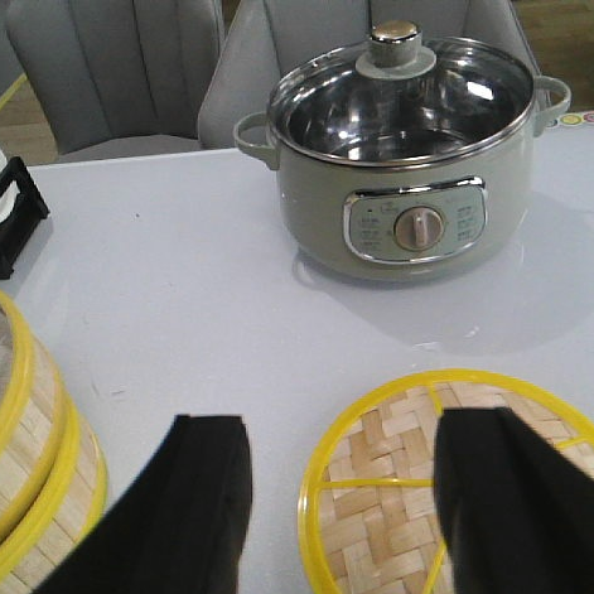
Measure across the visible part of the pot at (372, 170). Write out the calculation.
True span ≈ 25.3 cm
Opposite edges: (271, 100), (527, 204)
Apparent span = √((527 - 271)² + (204 - 100)²) = 276 px
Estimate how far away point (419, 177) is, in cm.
48.7
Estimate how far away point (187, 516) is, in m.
0.080
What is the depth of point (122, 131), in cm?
151.7
